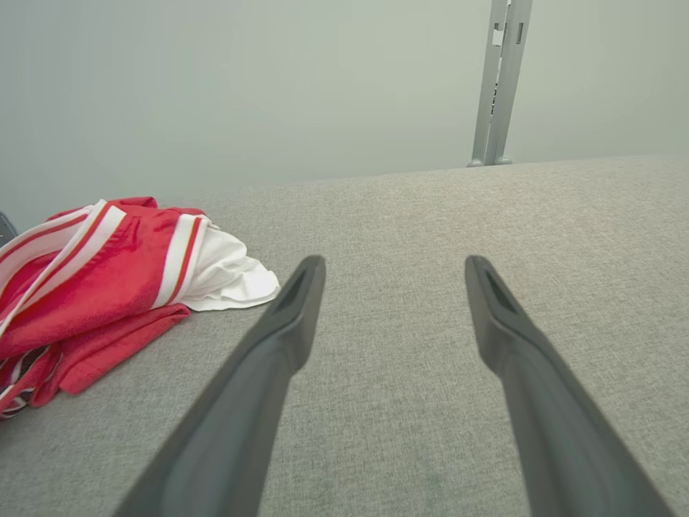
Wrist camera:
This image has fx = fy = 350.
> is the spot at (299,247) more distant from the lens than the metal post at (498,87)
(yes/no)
no
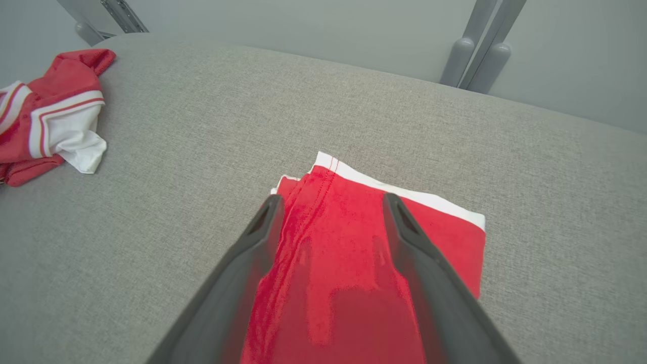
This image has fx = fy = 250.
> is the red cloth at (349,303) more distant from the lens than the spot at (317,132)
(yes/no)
no
